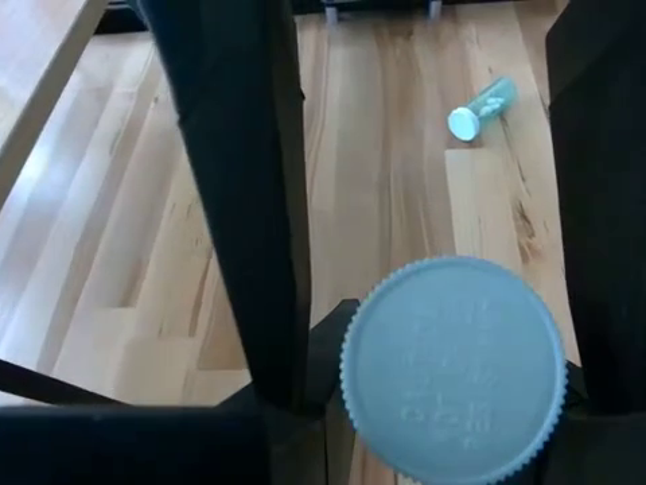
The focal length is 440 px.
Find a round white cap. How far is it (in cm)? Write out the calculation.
Position in the image: (462, 120)
Edges: (451, 112), (475, 135)
Apparent size = sqrt((475 - 451)^2 + (135 - 112)^2) = 33 px
True size ≈ 2.6 cm
Depth = focal length * true size / apparent size = 440 * 2.6 / 33 = 34.7 cm
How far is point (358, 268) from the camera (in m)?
0.297
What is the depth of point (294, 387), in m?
0.062
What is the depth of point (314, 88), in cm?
39.3
